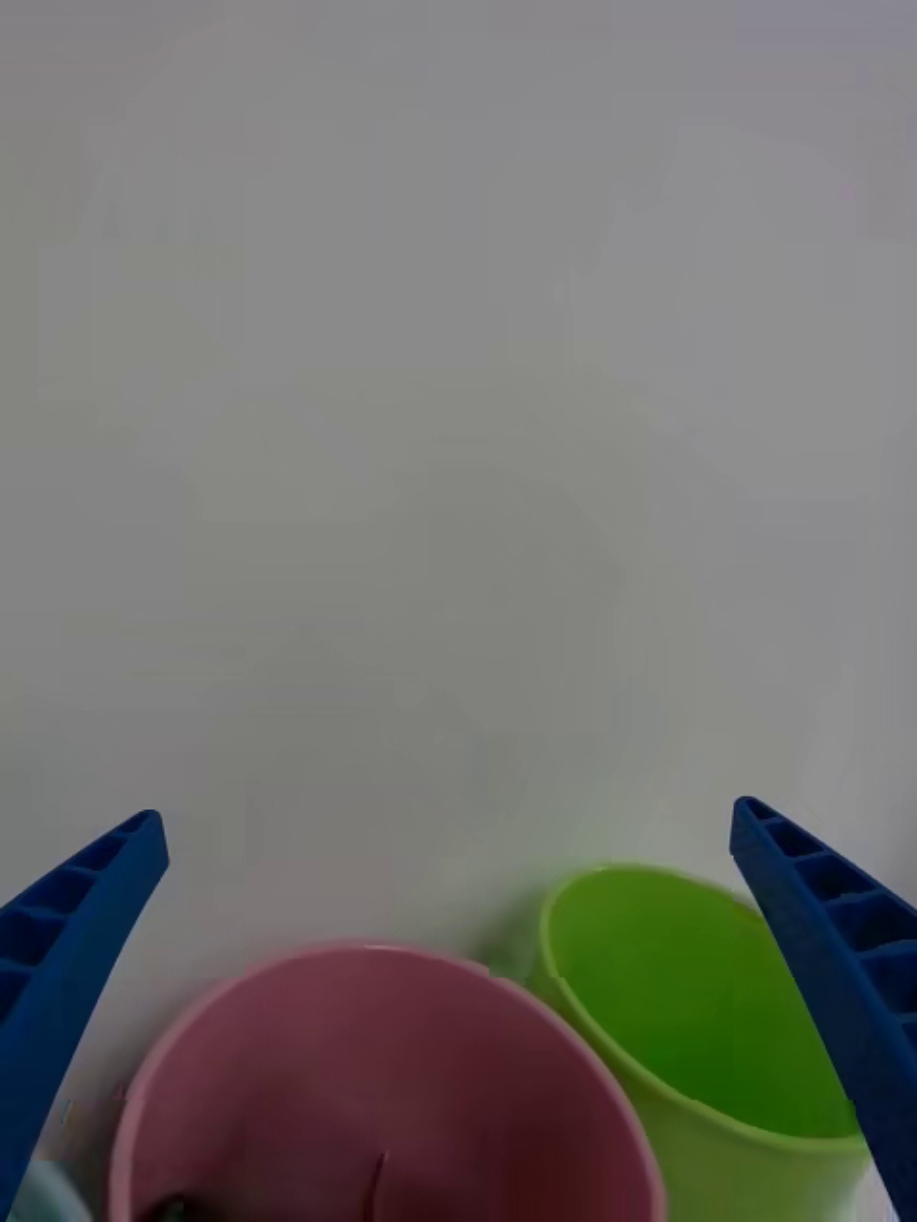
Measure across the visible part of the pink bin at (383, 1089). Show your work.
Real size ≈ 16.2 cm
Edges: (132, 1083), (616, 1083)
Size in the image = 616 - 132 = 484 px
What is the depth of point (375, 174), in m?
0.244
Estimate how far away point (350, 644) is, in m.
0.268
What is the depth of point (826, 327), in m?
0.383
